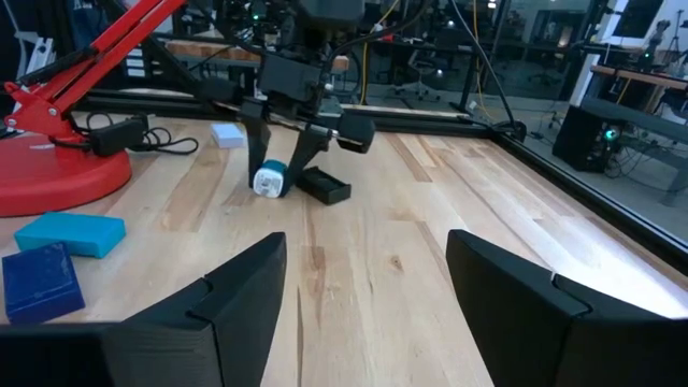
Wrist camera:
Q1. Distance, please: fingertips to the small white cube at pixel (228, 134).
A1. 43.1 centimetres.

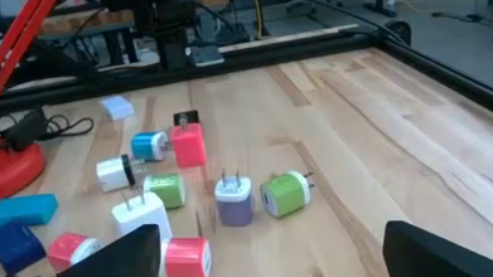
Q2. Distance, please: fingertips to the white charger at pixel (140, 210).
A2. 24.7 centimetres.

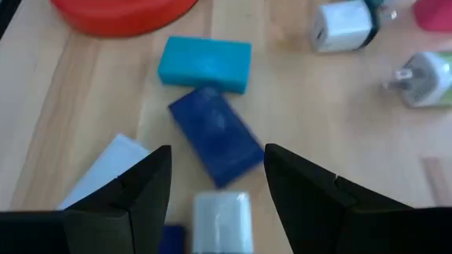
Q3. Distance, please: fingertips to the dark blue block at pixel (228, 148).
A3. 3.9 centimetres.

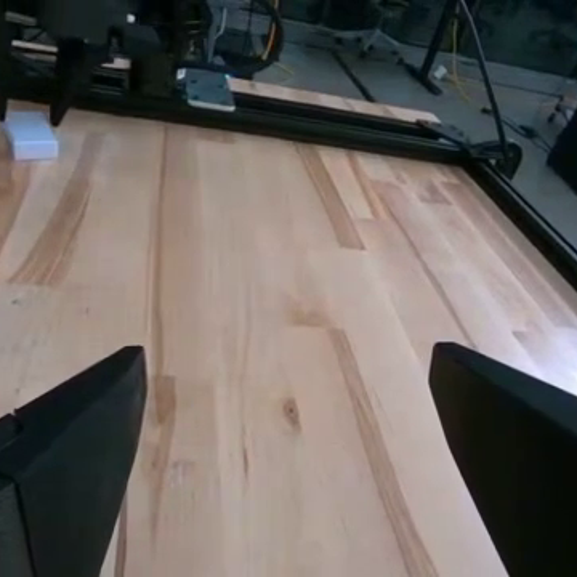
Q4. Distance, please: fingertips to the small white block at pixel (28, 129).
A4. 40.8 centimetres.

